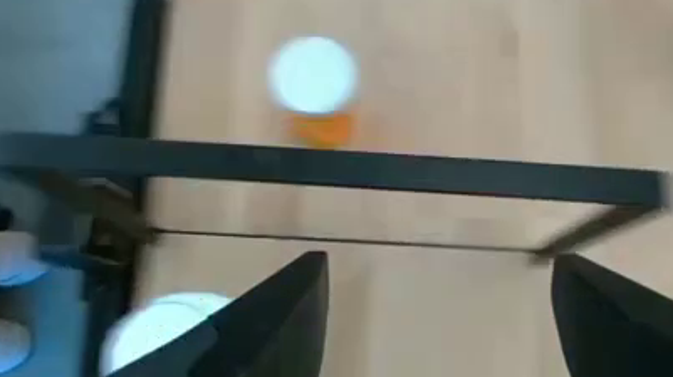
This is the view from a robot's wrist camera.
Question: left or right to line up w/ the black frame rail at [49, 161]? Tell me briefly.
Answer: That's left.

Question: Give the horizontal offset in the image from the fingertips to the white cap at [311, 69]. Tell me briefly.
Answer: Probably 52 mm left.

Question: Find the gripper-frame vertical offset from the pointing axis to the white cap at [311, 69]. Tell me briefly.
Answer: 19 mm up relative to the gripper axis.

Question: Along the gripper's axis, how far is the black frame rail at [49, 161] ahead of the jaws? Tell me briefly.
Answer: The black frame rail at [49, 161]: 50 mm.

